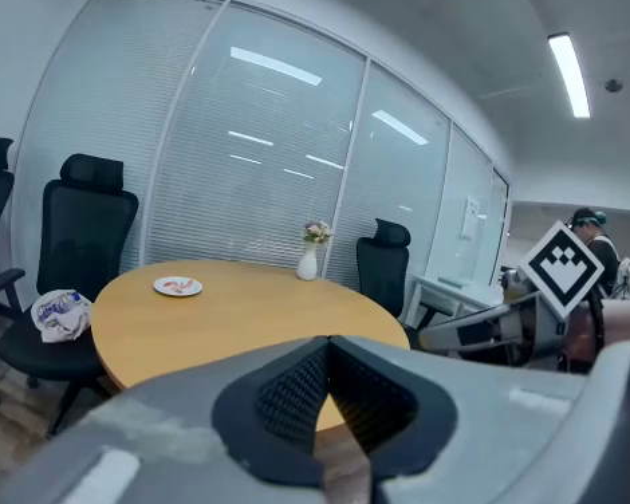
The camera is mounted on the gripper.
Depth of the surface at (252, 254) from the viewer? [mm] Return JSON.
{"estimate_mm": 1149}
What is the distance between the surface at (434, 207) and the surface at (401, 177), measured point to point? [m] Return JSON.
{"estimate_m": 0.521}
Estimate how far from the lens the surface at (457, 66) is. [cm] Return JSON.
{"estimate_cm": 150.3}
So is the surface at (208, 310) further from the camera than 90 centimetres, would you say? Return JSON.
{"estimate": false}
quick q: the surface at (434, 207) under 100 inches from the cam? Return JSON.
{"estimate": true}
